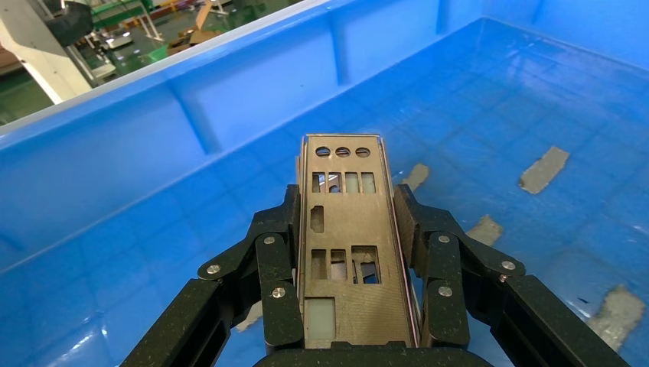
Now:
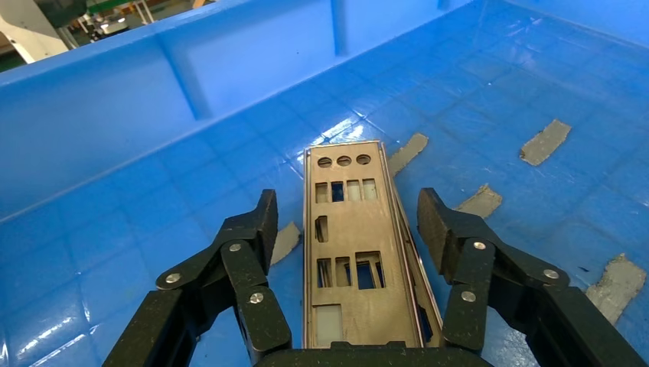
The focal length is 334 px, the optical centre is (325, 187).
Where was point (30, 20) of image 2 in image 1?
[39, 40]
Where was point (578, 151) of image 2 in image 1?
[577, 178]
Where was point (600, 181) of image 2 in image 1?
[598, 209]
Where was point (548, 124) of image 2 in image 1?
[546, 151]
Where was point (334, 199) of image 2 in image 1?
moved
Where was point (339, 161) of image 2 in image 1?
moved
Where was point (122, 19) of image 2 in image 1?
[126, 33]
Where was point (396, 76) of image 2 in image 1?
[397, 104]
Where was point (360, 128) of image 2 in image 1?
hidden
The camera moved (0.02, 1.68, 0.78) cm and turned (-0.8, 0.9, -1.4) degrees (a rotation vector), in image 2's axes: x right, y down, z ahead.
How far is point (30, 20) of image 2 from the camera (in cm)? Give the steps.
In image 1: (39, 40)
Lens distortion: small
With the camera's turn undone = (39, 40) rotated by (0.8, -0.9, 1.4) degrees = (32, 25)
Shift in y = 25 - 20 = 5 px, too small to triangulate
Depth ~ 137.0 cm
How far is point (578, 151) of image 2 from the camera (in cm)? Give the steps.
In image 1: (577, 178)
Lens distortion: small
With the camera's turn undone = (577, 178) rotated by (0.8, -0.9, 1.4) degrees = (569, 179)
Shift in y = 179 - 151 = 28 px
Pixels from centre = 179 - 187 = -8 px
Depth = (focal length * move down - pixels from centre * move ahead) / shift = (334 * 1.68 - (-8) * 0.78) / 28 = (561.12 - (-6.24)) / 28 = 567.36 / 28 = 20.3 cm
